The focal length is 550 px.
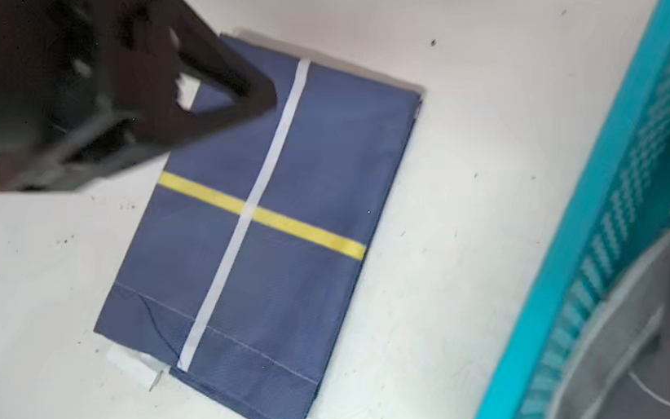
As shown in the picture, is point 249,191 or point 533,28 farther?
point 249,191

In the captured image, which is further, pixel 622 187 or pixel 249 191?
pixel 249 191

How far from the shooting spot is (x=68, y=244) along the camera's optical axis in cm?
43.1

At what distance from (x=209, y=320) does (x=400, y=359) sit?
0.13 meters

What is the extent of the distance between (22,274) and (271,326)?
0.20 m

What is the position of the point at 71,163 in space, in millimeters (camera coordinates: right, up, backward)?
(-93, 17, -215)

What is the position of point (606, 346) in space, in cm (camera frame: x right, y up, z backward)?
(12.8, -6.0, -24.6)

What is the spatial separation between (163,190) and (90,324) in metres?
0.10

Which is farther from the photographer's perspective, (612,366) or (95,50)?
(612,366)

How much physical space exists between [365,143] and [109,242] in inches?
7.64

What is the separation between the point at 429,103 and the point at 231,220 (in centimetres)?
15.3

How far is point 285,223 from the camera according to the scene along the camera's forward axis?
0.38m

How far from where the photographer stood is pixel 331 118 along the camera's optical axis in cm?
38.4

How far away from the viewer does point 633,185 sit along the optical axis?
0.859 ft

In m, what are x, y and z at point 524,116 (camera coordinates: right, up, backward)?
(0.124, 0.057, -0.340)

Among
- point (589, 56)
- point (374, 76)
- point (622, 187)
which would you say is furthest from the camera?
point (374, 76)

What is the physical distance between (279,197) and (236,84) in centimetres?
12.7

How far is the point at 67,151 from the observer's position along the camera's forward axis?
0.671ft

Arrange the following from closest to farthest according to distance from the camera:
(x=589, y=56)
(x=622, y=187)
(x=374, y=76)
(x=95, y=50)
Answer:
(x=95, y=50)
(x=622, y=187)
(x=589, y=56)
(x=374, y=76)

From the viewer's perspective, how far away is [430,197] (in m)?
0.35

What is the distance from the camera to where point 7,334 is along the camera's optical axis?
16.96 inches

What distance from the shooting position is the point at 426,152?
14.06 inches

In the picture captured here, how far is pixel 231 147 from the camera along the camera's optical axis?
40.4 centimetres
